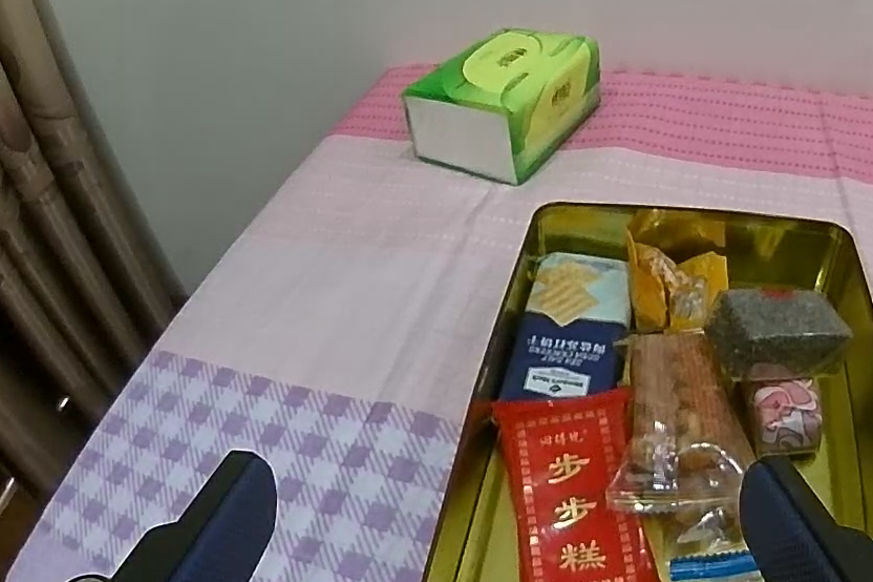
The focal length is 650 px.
[request] What distance is there between the pink-wrapped sweet at <787, 416> and the grey block at <779, 334>? Answer in inches.
[reply] 1.5 in.
[request] Compare the depth of the gold-lined tin tray at <483, 516> and the blue biscuit pack at <569, 343>. Which is farther?
[reply] The blue biscuit pack.
[request] Distance of the grey block at <779, 334> from the lens? Answer in inches.
[reply] 10.0 in.
